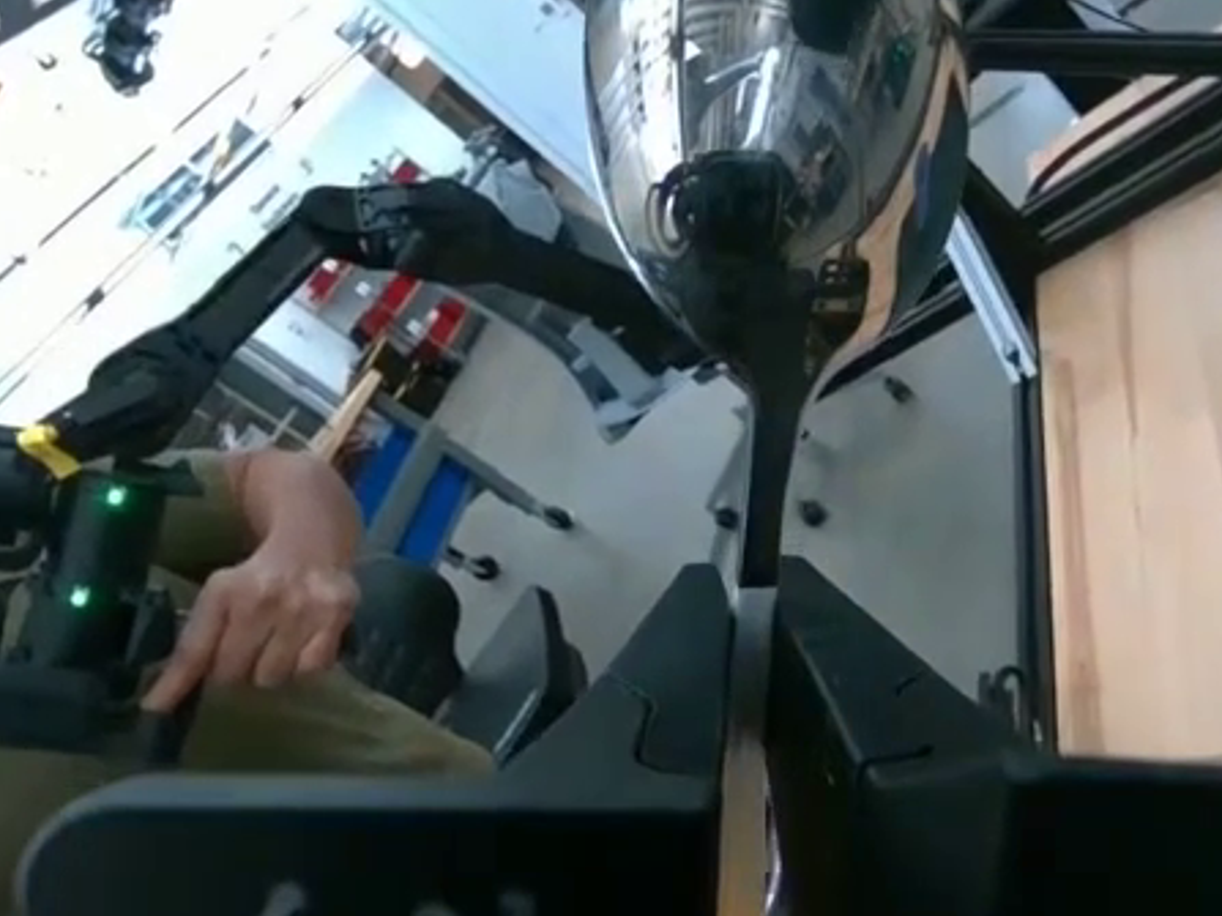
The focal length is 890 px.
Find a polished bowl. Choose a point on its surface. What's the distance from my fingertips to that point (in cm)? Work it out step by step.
Where the fingertips would meet: pixel (724, 602), depth ≈ 10.9 cm
Polished bowl: pixel (777, 72), depth ≈ 8.7 cm
Ahead = object depth − fingertip depth = 8.7 − 10.9 = -2.2 cm
Right of the fingertips ≈ 0.3 cm
Down from the fingertips ≈ -5.6 cm
Total distance = √(ahead² + right² + down²) = √((-2.2)² + 0.3² + (-5.6)²) = 6.0 cm
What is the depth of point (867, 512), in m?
2.572
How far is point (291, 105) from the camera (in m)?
4.944
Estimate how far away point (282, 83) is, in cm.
492.4
